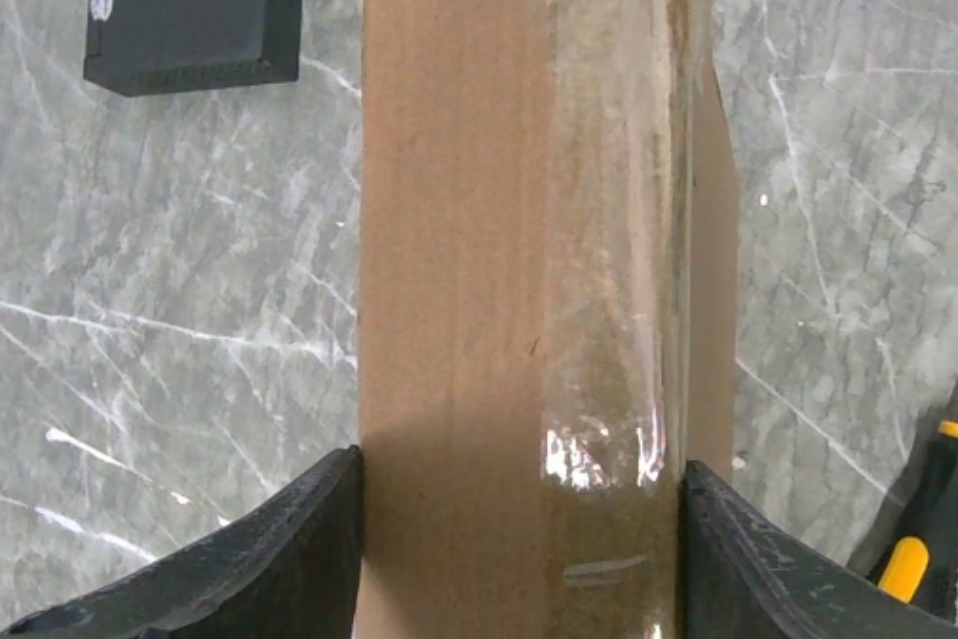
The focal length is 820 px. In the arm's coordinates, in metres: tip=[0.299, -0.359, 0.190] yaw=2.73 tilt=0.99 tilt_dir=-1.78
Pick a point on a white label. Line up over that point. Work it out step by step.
White label: at (101, 2)
Where the gripper would land: (527, 474)
Error right in the picture ≈ -0.261 m
Error up in the picture ≈ 0.203 m
Picture right, in the arm's axes = (cos(yaw), sin(yaw)) = (cos(2.73), sin(2.73)) = (-0.916, 0.400)
Picture up, in the arm's axes = (-sin(yaw), cos(yaw)) = (-0.400, -0.916)
Move = error right × picture right + error up × picture up = -0.261 × (-0.916, 0.400) + 0.203 × (-0.400, -0.916) = (0.158, -0.290) m
Target = tip + move = (0.299, -0.359) + (0.158, -0.290) = (0.457, -0.649) m
Distance to move = √(0.158² + (-0.290)²) = 0.330 m
Lined up already (within 0.02 m)? 0.330 ≥ 0.02, so no
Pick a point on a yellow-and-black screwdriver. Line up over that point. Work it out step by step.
Yellow-and-black screwdriver: at (917, 571)
Where the gripper would land: (527, 474)
Error right in the picture ≈ 0.081 m
Error up in the picture ≈ -0.036 m
Picture right, in the arm's axes = (cos(yaw), sin(yaw)) = (cos(2.73), sin(2.73)) = (-0.916, 0.400)
Picture up, in the arm's axes = (-sin(yaw), cos(yaw)) = (-0.400, -0.916)
Move = error right × picture right + error up × picture up = 0.081 × (-0.916, 0.400) + (-0.036) × (-0.400, -0.916) = (-0.060, 0.065) m
Target = tip + move = (0.299, -0.359) + (-0.060, 0.065) = (0.239, -0.294) m
Distance to move = √((-0.060)² + 0.065²) = 0.088 m
Lined up already (within 0.02 m)? 0.088 ≥ 0.02, so no
